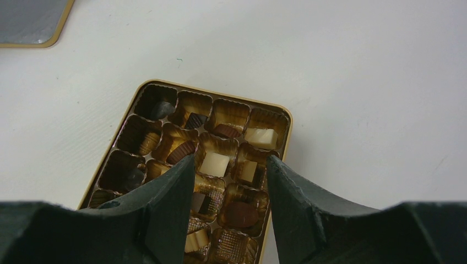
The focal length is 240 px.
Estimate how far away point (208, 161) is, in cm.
26.3
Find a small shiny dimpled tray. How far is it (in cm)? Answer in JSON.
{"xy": [184, 120], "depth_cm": 28.8}
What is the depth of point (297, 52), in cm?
34.5
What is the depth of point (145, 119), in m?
0.268
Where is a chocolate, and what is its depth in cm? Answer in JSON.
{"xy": [187, 148], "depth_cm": 26.5}
